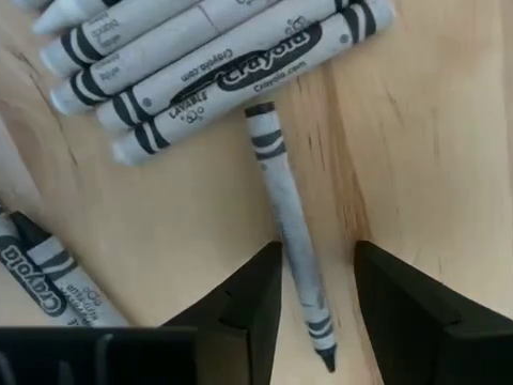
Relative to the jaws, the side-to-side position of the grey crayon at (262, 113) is 1.8 centimeters left.
